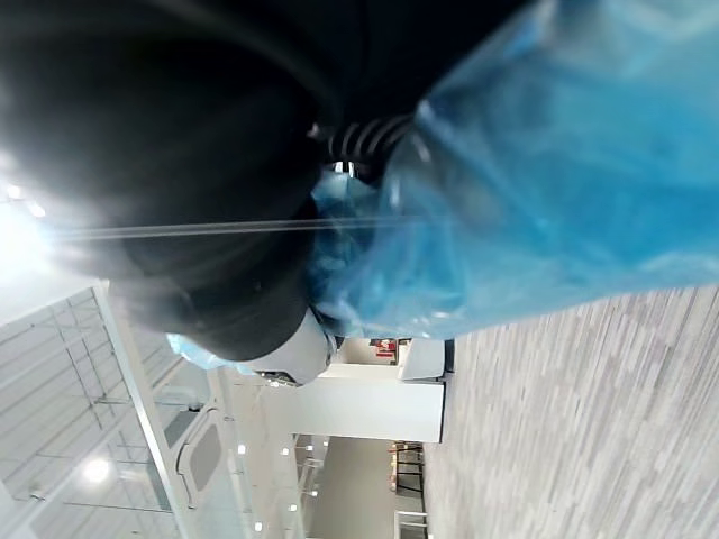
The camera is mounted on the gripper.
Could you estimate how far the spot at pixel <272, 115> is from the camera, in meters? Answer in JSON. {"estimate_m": 0.062}
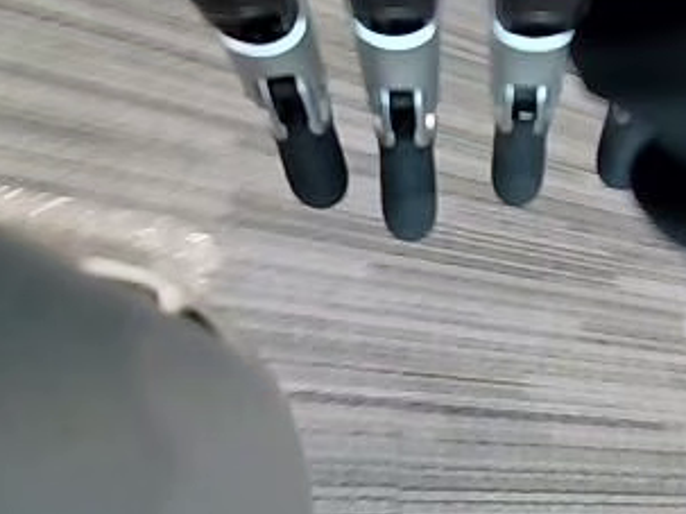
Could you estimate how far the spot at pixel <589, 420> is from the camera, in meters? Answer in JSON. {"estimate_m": 0.672}
